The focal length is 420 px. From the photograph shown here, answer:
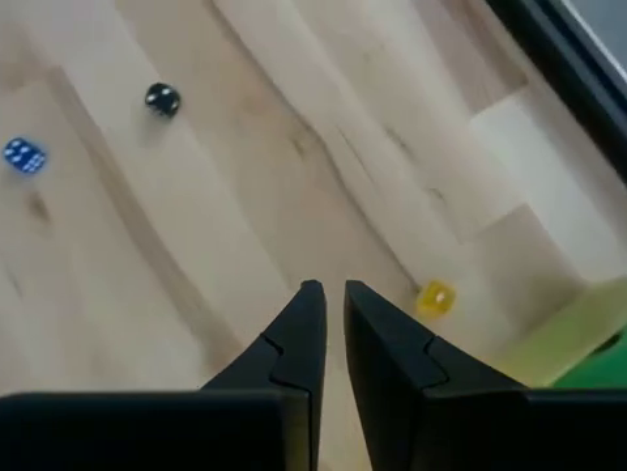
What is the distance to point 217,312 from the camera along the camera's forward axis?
21.7cm

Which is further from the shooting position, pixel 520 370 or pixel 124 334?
pixel 124 334

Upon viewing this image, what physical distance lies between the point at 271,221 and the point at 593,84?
184 mm

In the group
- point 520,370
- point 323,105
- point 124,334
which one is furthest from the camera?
point 323,105

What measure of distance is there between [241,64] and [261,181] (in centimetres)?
6.9

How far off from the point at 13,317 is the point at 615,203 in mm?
323

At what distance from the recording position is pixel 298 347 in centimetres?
7.1

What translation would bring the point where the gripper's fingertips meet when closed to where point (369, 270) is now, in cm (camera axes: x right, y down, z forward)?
(2.1, 0.0, 11.3)

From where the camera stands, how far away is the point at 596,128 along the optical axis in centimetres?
23.3

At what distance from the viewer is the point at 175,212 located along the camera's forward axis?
0.224m

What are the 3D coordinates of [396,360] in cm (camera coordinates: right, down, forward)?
(1.3, 1.9, 6.7)

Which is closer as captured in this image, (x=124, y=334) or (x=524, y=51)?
(x=124, y=334)

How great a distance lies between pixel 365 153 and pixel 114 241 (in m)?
0.141

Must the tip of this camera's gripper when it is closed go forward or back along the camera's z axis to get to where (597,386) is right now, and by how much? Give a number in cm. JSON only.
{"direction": "forward", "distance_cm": 3.7}

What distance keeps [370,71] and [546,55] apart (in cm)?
9.7

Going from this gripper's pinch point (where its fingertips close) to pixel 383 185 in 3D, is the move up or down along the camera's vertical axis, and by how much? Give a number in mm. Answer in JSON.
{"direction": "up", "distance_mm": 45}

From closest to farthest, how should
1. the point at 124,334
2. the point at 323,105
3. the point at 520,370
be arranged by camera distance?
the point at 520,370, the point at 124,334, the point at 323,105

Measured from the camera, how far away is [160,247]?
0.725 ft

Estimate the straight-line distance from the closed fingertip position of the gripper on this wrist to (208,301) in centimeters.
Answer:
12.5

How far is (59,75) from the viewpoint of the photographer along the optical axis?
23.4 centimetres

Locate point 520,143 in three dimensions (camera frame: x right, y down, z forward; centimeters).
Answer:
(11.3, -5.0, 23.5)

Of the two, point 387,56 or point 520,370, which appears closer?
point 520,370

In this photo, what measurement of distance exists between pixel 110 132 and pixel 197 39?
0.237 ft

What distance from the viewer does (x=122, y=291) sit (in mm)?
217

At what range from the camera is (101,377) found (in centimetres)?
21.0

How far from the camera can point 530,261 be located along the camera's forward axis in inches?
8.86

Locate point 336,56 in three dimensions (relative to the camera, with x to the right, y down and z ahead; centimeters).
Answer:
(1.3, -10.1, 24.0)
